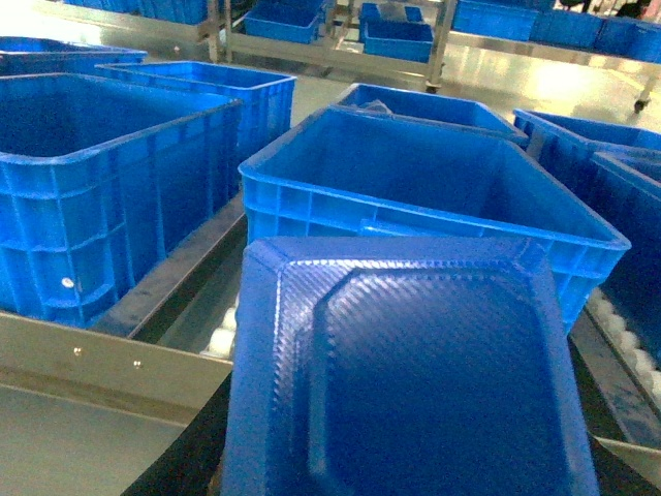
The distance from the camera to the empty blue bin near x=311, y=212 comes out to 34.9 cm.
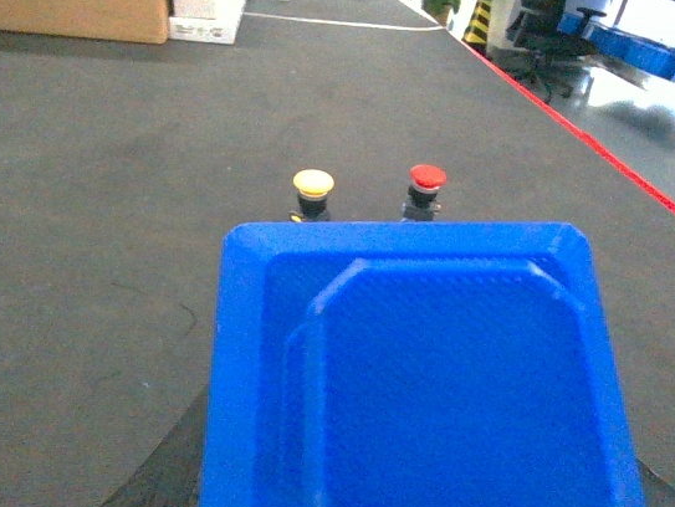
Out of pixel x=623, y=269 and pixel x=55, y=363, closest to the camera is pixel x=55, y=363.
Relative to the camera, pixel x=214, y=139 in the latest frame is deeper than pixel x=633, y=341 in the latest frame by 25.3 cm.
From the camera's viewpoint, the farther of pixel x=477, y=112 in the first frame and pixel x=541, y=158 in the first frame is pixel x=477, y=112 in the first frame.
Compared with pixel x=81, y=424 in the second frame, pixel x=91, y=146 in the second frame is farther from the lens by 32.8 cm.
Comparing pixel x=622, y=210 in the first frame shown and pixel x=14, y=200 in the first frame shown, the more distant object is pixel x=622, y=210 in the first frame shown.
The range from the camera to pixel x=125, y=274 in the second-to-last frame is 42.6 cm.
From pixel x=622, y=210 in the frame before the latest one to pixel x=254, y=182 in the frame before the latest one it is 52.3 cm.
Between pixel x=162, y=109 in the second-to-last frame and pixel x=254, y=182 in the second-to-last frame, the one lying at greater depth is pixel x=162, y=109 in the second-to-last frame.
